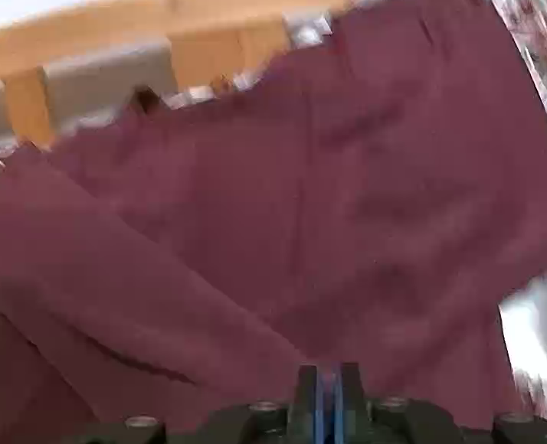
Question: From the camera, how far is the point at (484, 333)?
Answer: 20.7 cm

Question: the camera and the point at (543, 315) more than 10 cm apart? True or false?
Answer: true

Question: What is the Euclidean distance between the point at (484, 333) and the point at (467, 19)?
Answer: 24.6 cm

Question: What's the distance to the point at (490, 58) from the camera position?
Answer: 33.3 cm

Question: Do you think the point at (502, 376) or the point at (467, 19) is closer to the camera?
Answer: the point at (502, 376)

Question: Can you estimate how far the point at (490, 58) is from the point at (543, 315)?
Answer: 18.9 cm

